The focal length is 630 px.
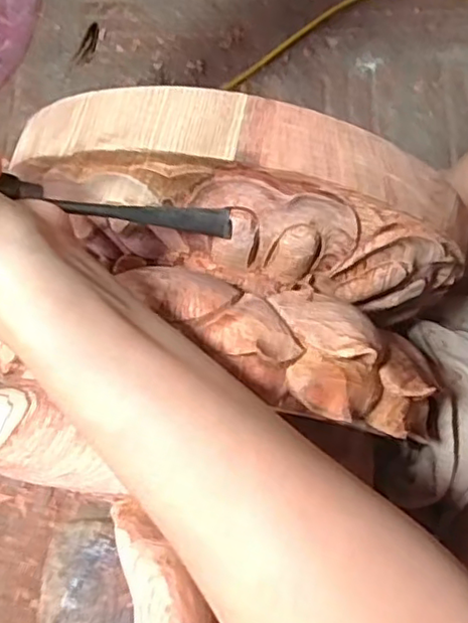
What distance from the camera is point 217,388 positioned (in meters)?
0.212

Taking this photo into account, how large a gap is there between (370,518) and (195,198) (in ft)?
0.468

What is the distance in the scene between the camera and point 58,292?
199mm

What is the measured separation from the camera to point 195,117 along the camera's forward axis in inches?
10.05

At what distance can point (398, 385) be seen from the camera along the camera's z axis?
0.282 m

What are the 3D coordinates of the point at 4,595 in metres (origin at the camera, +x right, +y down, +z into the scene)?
(-0.153, 0.190, 0.452)

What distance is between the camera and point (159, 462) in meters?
0.194

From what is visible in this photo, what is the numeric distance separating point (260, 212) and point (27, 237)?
0.327 ft

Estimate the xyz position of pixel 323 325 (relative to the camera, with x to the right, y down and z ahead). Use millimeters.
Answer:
(38, 5, 258)

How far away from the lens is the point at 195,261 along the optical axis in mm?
293

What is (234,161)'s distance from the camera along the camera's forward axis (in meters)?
0.251

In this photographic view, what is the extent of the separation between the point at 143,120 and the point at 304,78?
0.342 m

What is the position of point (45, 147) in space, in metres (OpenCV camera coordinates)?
(-0.085, -0.076, 0.289)

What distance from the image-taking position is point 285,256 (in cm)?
27.5

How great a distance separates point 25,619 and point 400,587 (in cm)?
33.9

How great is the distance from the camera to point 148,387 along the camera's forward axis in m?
0.197
